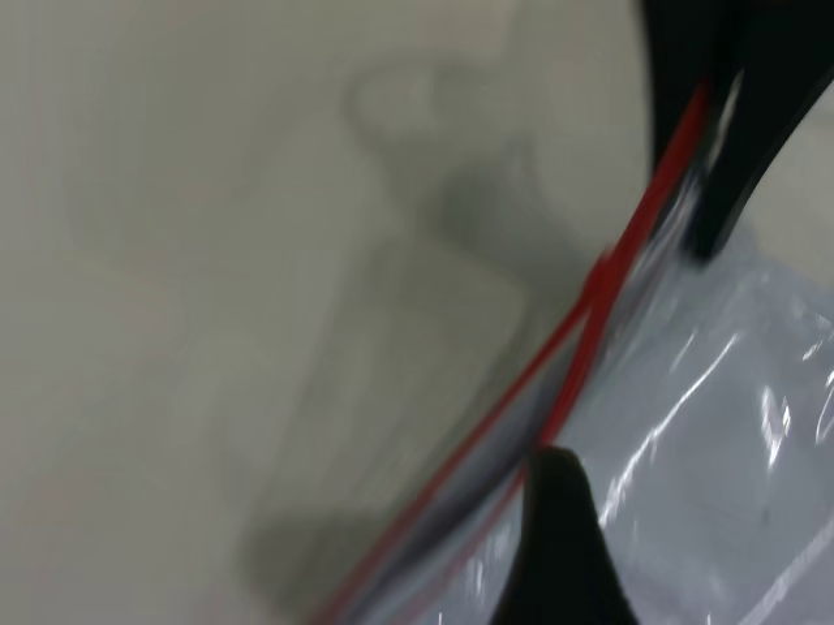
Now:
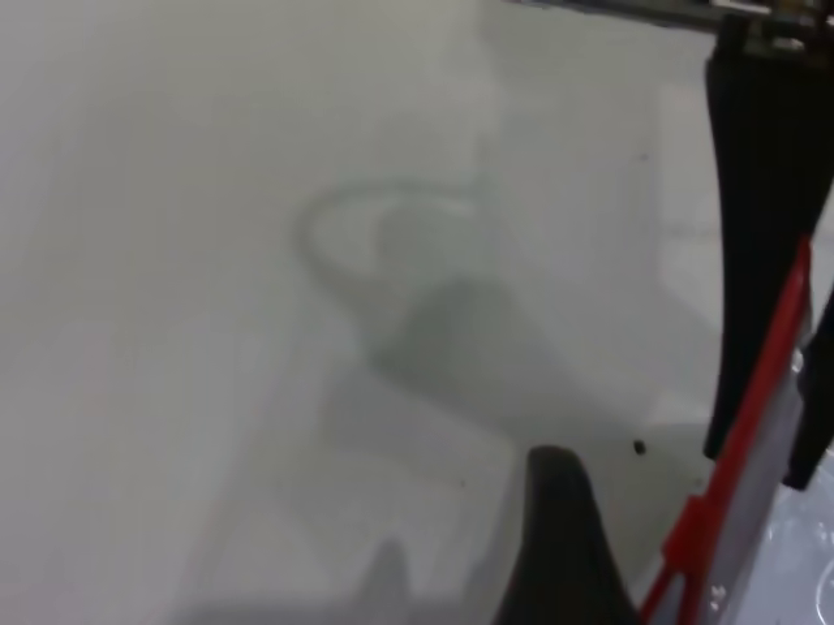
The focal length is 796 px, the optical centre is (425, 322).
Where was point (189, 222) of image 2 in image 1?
[251, 183]
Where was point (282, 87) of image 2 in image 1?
[321, 58]
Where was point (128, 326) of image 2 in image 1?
[208, 273]
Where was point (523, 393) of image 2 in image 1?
[535, 318]
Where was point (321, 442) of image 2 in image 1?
[369, 363]
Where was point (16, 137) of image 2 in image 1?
[102, 116]
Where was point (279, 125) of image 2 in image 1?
[321, 93]
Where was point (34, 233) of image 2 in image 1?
[126, 199]
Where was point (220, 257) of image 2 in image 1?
[278, 212]
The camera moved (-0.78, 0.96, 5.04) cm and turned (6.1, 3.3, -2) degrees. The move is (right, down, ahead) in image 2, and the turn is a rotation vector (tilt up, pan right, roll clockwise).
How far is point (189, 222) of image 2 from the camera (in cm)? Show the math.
Same point in image 1: (251, 183)
Lens distortion: small
With the camera's turn undone = (251, 183) rotated by (-6.1, -3.3, 2) degrees = (208, 261)
Disparity in y = 261 - 222 = 39 px
Pixels from centre = 261 - 322 = -61 px
Depth = (focal length × move down - pixels from centre × move ahead) / disparity = (796 × 0.96 - (-61) × 5.04) / 39 = (764.16 - (-307.44)) / 39 = 1071.6 / 39 = 27.5 cm
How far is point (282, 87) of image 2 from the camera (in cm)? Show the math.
Same point in image 1: (321, 58)
Lens distortion: small
With the camera's turn undone = (321, 58) rotated by (-6.1, -3.3, 2) degrees = (285, 143)
Disparity in y = 143 - 87 = 56 px
Pixels from centre = 143 - 322 = -179 px
Depth = (focal length × move down - pixels from centre × move ahead) / disparity = (796 × 0.96 - (-179) × 5.04) / 56 = (764.16 - (-902.16)) / 56 = 1666.32 / 56 = 29.8 cm
